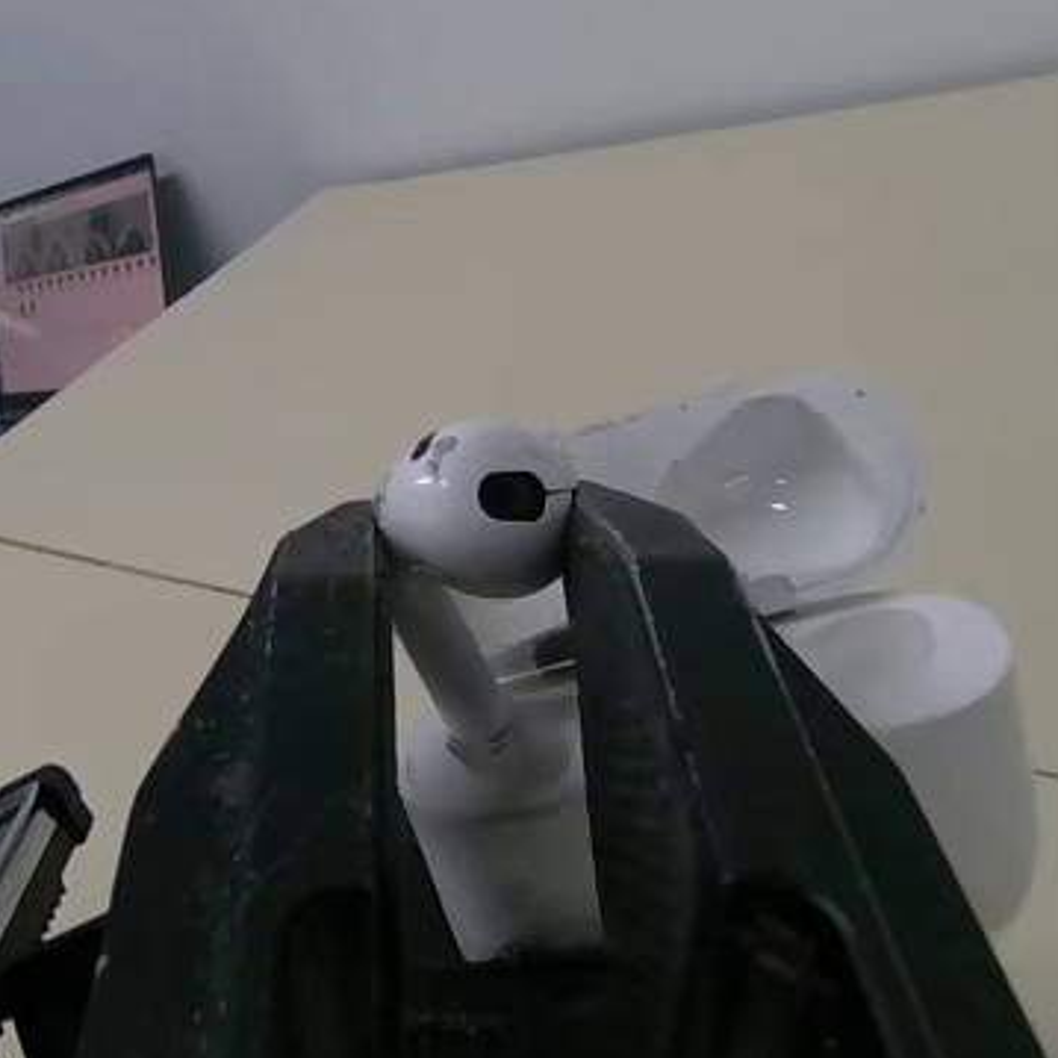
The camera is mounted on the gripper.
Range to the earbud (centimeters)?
9.3 cm
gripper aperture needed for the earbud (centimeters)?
1.5 cm
